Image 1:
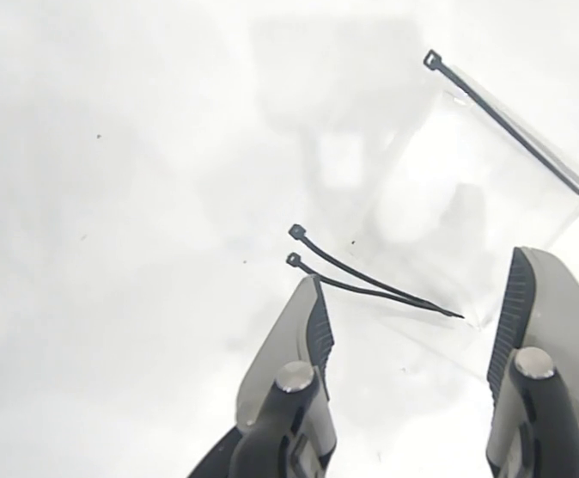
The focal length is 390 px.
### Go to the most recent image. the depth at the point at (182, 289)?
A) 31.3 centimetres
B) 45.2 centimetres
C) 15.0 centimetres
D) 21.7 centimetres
D)

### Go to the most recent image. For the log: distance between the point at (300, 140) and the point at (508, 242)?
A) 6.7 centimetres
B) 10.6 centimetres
B)

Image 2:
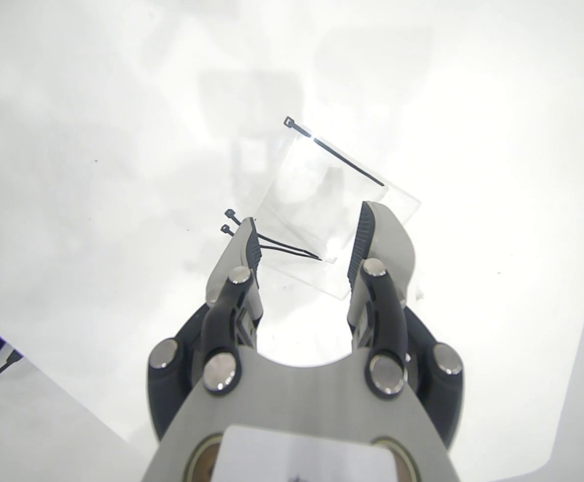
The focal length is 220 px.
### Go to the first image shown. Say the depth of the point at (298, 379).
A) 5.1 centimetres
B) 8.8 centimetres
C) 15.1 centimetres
B)

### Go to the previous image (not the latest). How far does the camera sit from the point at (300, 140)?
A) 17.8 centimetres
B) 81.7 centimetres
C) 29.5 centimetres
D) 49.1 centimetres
A)

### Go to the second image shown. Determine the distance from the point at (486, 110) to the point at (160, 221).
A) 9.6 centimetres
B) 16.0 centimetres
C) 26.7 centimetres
C)

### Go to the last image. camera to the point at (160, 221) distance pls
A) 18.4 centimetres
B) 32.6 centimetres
A)

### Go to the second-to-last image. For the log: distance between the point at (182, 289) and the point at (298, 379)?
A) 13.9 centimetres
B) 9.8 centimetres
A)

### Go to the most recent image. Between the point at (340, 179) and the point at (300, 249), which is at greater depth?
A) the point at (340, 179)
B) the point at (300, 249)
B)

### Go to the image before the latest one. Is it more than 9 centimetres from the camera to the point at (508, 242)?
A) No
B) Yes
B)

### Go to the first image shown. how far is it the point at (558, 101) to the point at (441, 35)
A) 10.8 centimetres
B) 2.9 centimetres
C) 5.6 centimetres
C)

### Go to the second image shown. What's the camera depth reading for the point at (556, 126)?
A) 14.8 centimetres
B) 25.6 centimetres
A)

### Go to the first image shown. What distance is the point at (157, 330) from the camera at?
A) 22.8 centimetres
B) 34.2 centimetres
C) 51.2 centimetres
A)

